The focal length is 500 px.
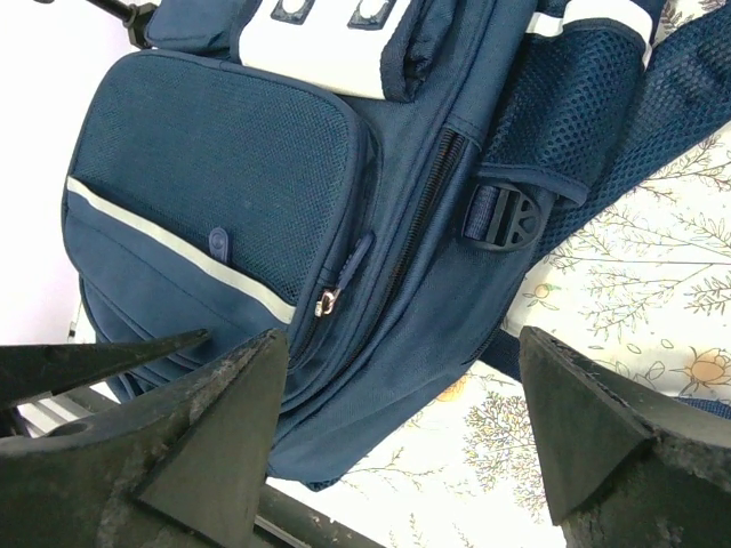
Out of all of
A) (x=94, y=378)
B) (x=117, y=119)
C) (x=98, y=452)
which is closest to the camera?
(x=98, y=452)

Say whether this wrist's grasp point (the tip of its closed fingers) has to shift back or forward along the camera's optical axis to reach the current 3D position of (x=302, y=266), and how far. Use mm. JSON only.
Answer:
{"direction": "forward", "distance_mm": 79}

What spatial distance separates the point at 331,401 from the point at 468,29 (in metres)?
0.18

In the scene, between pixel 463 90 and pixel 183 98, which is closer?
pixel 463 90

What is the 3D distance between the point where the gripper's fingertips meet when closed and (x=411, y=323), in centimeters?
8.7

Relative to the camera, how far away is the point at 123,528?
0.07m

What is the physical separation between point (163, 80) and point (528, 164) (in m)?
0.23

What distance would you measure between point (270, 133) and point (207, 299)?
9.2cm

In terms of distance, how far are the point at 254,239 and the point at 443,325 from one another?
10.4cm

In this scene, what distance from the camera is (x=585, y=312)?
0.845ft

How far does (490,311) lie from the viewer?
23.3 cm

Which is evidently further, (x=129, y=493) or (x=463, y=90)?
(x=463, y=90)

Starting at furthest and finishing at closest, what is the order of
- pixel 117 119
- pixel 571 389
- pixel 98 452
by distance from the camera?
pixel 117 119 → pixel 571 389 → pixel 98 452

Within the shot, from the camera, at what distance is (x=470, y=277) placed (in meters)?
0.23

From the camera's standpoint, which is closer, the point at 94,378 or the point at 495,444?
the point at 94,378

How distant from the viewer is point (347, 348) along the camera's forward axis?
23.2cm

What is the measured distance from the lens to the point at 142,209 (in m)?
0.31

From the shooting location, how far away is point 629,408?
0.08 m

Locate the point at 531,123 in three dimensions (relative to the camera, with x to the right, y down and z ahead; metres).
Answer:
(0.076, -0.068, 0.220)

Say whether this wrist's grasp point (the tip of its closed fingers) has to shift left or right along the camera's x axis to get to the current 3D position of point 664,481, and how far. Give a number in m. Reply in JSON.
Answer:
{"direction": "right", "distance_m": 0.029}

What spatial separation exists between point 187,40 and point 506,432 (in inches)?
12.01

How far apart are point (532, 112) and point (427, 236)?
75mm

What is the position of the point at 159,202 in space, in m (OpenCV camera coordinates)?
(-0.121, -0.042, 0.301)

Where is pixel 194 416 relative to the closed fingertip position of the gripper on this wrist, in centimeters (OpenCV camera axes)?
(-4.1, 0.5, -6.0)

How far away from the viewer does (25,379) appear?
195 mm

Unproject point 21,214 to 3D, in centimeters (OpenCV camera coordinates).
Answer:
(-42.9, -7.5, 64.9)

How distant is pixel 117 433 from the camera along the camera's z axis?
7.5 cm
